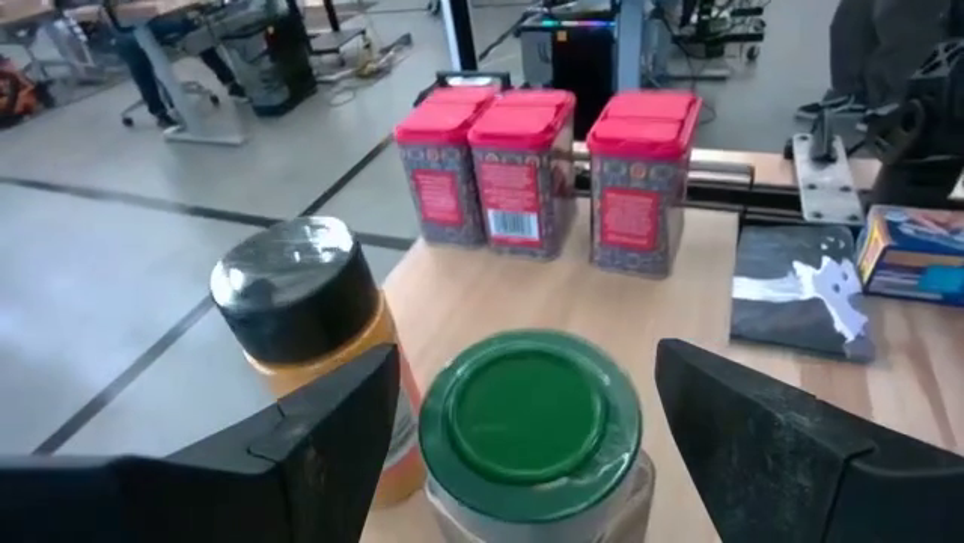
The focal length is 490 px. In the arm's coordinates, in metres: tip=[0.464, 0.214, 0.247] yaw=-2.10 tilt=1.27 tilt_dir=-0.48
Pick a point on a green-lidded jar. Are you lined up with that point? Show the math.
Green-lidded jar: pixel (526, 415)
Where the gripper would land if it went straight down: (530, 360)
Error right in the picture: about -0.002 m
Error up in the picture: about -0.017 m
Picture right, in the arm's axes = (cos(yaw), sin(yaw)) = (cos(-2.10), sin(-2.10)) = (-0.505, -0.863)
Picture up, in the arm's axes = (-sin(yaw), cos(yaw)) = (0.863, -0.505)
Move = error right * picture right + error up * picture up = -0.002 * (-0.505, -0.863) + (-0.017) * (0.863, -0.505) = (-0.014, 0.010) m
Goal = tip + move = (0.464, 0.214) + (-0.014, 0.010) = (0.450, 0.224) m
Length of the move = sqrt((-0.014)^2 + 0.010^2) = 0.017 m
Lined up (within 0.02 m)? 0.017 < 0.02, so yes
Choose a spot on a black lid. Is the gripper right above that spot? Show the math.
Black lid: pixel (302, 326)
Where the gripper would land if it went straight down: (530, 360)
Error right in the picture: about -0.062 m
Error up in the picture: about 0.024 m
Picture right, in the arm's axes = (cos(yaw), sin(yaw)) = (cos(-2.10), sin(-2.10)) = (-0.505, -0.863)
Picture up, in the arm's axes = (-sin(yaw), cos(yaw)) = (0.863, -0.505)
Move = error right * picture right + error up * picture up = -0.062 * (-0.505, -0.863) + 0.024 * (0.863, -0.505) = (0.052, 0.041) m
Goal = tip + move = (0.464, 0.214) + (0.052, 0.041) = (0.516, 0.255) m
Length of the move = sqrt(0.052^2 + 0.041^2) = 0.066 m
Lined up (within 0.02 m)? 0.066 >= 0.02, so no
